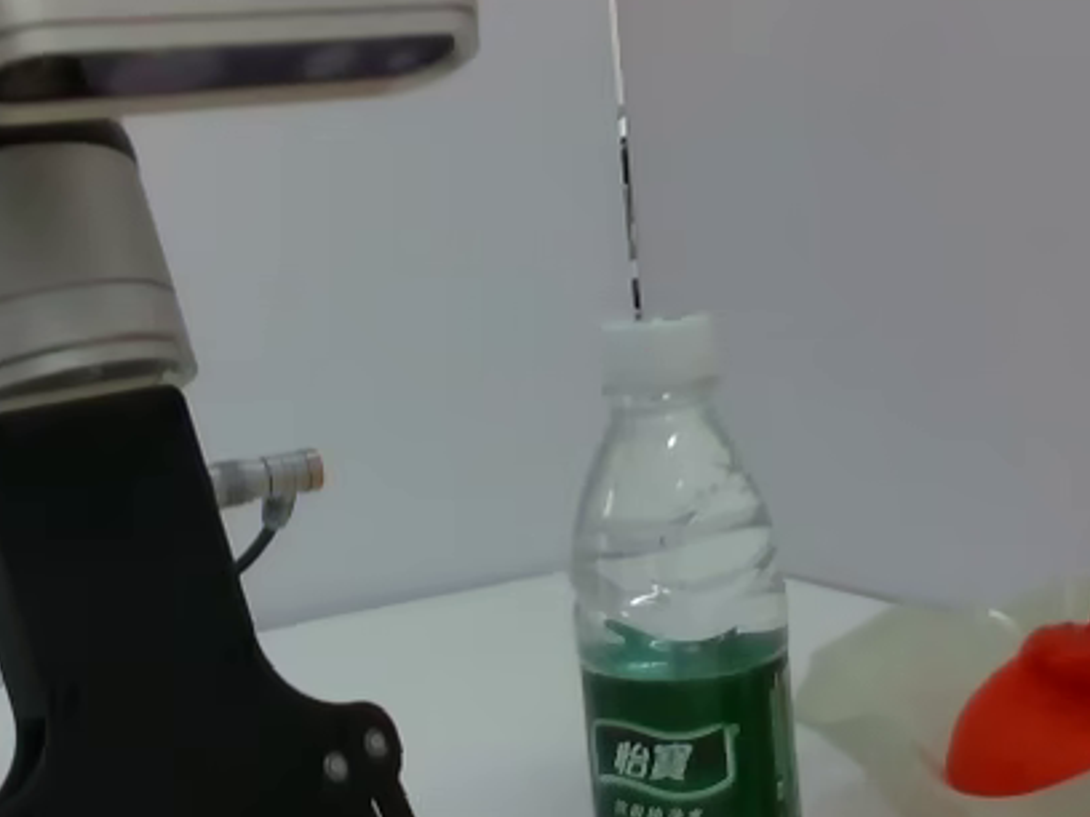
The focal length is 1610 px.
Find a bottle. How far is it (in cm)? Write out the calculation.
Location: (687, 663)
Endpoints: (578, 644), (786, 626)
Size in the image = sqrt((786 - 578)**2 + (644 - 626)**2) = 209 px
True size ~ 5.7 cm
Distance = focal length * true size / size in the image = 1610 * 5.7 / 209 = 43.9 cm
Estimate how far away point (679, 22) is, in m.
0.921
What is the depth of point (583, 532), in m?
0.455
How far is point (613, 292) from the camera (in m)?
1.004
